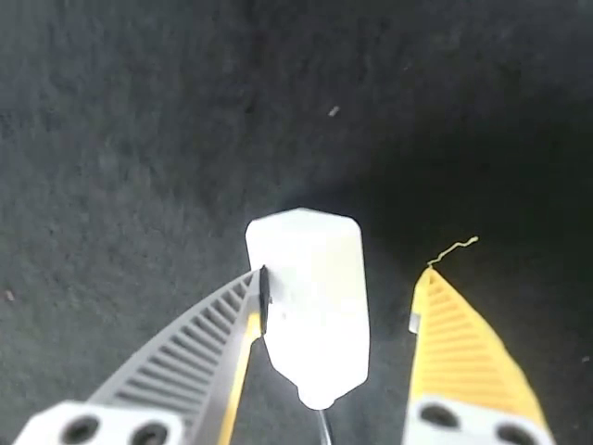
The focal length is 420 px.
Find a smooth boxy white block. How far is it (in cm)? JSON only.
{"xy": [309, 249], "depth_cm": 11.5}
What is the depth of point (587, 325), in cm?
12.3
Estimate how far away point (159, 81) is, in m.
0.14
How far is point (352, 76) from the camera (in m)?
0.13
